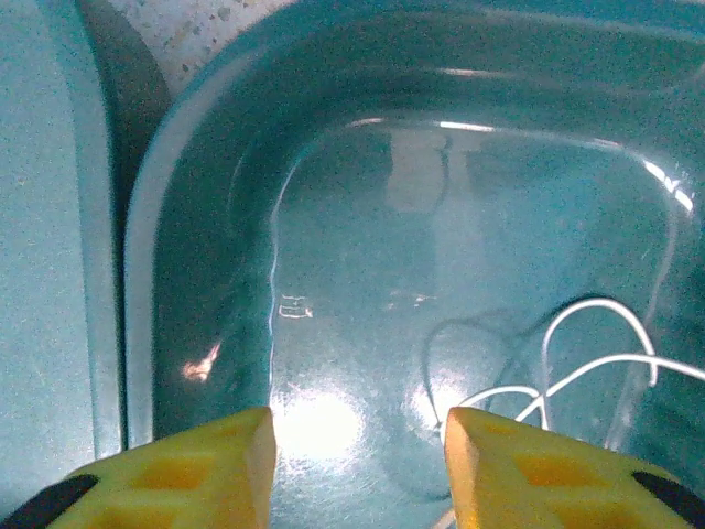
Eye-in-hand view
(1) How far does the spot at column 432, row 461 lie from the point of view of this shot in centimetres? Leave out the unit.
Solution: 15.9
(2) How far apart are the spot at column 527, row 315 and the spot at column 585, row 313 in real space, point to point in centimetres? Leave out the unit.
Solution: 2.0
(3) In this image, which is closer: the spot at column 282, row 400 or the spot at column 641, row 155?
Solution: spot at column 641, row 155
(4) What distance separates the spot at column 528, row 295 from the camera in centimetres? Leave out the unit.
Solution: 14.2
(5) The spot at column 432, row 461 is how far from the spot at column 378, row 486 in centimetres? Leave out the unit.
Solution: 2.3
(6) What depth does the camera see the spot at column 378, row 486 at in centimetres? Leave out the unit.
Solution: 16.2
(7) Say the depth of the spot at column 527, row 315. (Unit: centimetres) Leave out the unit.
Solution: 14.4
